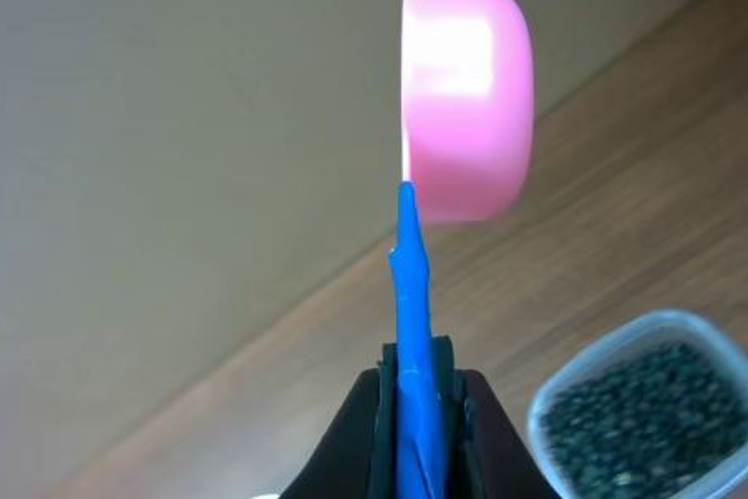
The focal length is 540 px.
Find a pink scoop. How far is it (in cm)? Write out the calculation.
Position in the image: (466, 42)
Endpoints: (402, 97), (533, 97)
Span in pixels = 533 - 402 = 131 px
True span: about 3.5 cm
Depth = focal length * true span / span in pixels = 540 * 3.5 / 131 = 14.4 cm
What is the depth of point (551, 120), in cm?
64.5
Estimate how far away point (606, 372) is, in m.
0.42
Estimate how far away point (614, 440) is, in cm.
38.9
